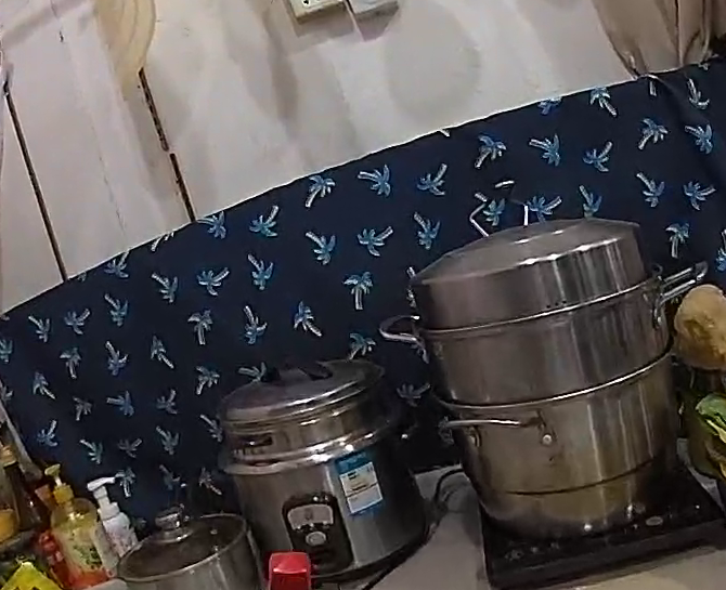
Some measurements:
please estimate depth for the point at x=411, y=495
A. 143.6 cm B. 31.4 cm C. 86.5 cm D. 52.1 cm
C. 86.5 cm
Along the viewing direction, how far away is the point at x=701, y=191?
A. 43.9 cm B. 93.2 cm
B. 93.2 cm
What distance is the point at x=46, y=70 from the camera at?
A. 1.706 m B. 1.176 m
B. 1.176 m
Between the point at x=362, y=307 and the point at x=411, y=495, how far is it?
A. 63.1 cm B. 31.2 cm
B. 31.2 cm
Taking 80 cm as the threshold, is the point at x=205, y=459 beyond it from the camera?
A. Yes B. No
A. Yes
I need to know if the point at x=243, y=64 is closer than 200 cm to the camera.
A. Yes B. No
A. Yes
